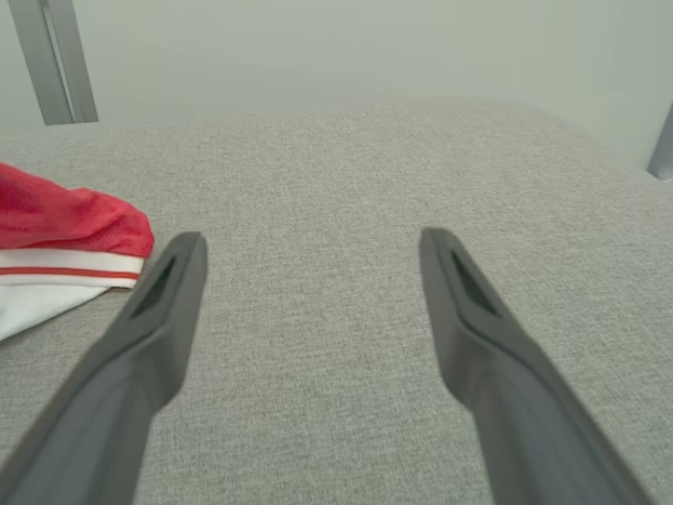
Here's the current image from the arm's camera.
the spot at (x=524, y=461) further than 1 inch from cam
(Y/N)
Y
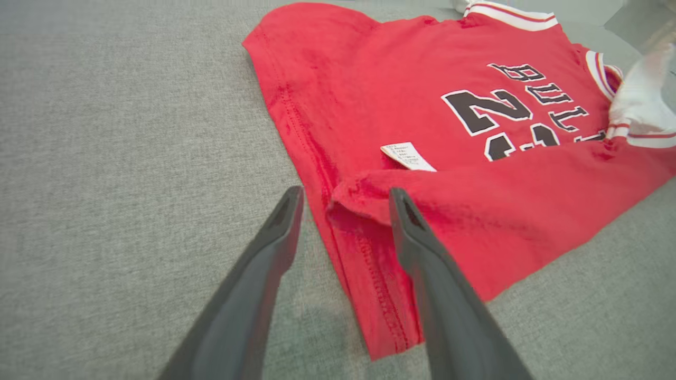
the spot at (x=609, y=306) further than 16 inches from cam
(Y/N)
N
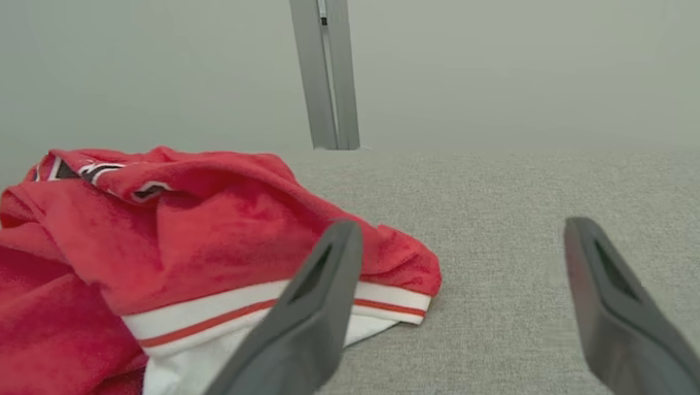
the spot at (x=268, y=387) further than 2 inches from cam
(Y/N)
Y
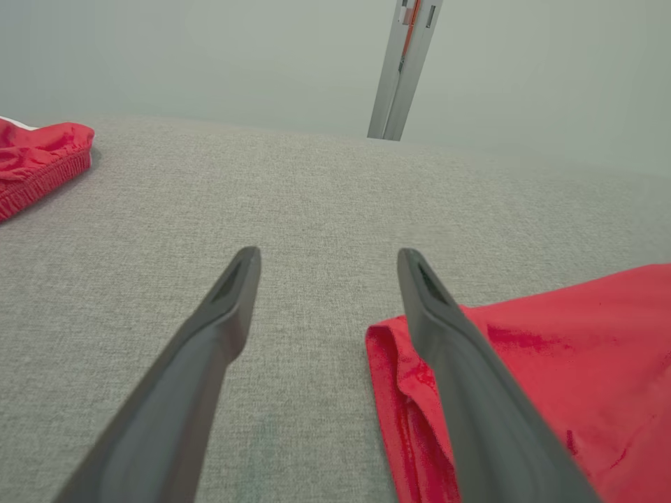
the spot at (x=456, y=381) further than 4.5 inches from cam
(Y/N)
N
